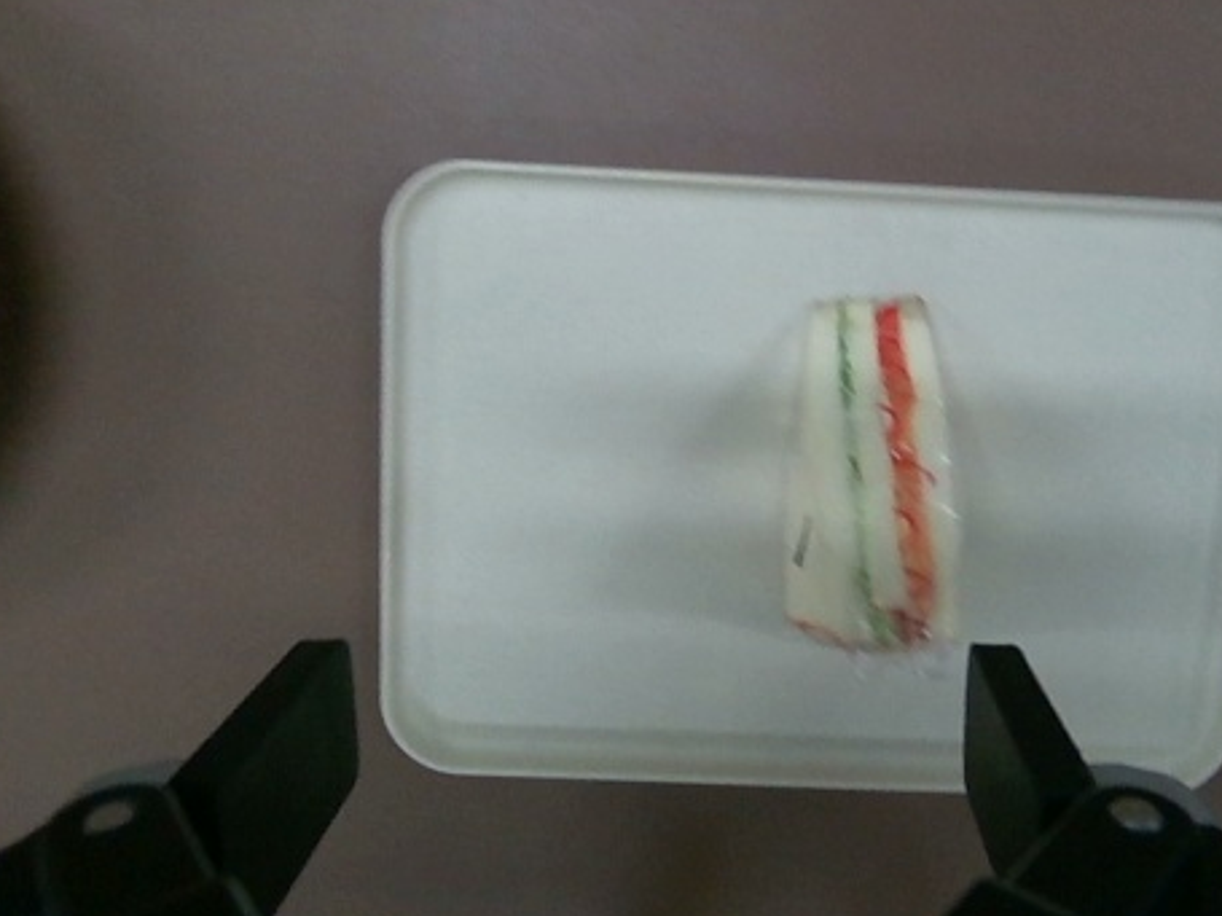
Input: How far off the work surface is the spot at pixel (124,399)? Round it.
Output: It's 0 centimetres up.
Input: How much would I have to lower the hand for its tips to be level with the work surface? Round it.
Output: The tips are 28 centimetres up.
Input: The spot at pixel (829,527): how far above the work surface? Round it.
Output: Its height is 7 centimetres.
